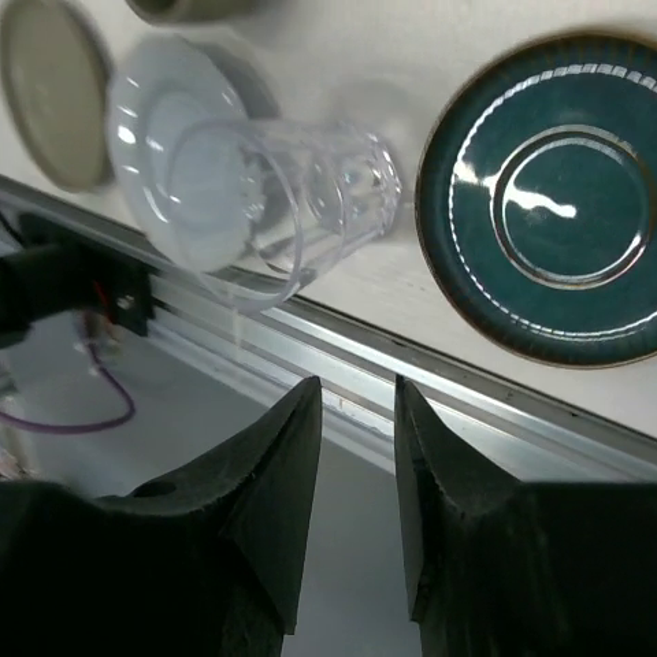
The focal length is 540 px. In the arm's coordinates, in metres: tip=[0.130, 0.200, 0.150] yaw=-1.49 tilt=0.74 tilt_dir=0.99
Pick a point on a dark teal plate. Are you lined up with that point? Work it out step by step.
Dark teal plate: at (587, 192)
Spot straight below the gripper: (538, 261)
Offset right in the picture ≈ 0.017 m
Offset up in the picture ≈ 0.034 m
Picture right, in the arm's axes = (cos(yaw), sin(yaw)) = (cos(-1.49), sin(-1.49)) = (0.081, -0.997)
Picture up, in the arm's axes = (-sin(yaw), cos(yaw)) = (0.997, 0.081)
Move = offset right × picture right + offset up × picture up = 0.017 × (0.081, -0.997) + 0.034 × (0.997, 0.081) = (0.035, -0.014) m
New position = tip + move = (0.130, 0.200) + (0.035, -0.014) = (0.165, 0.186) m
Distance to move = √(0.035² + (-0.014)²) = 0.038 m
Lined up (within 0.02 m)? 0.038 ≥ 0.02, so no
